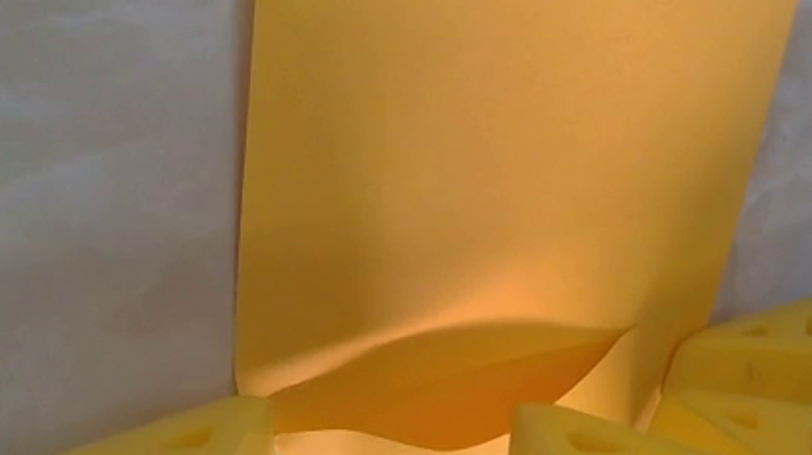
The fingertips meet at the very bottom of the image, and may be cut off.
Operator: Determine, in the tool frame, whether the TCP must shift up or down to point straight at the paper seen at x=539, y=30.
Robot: up
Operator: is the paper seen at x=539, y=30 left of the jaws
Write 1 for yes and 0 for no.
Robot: 0
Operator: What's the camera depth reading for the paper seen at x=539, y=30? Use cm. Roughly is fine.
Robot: 11 centimeters
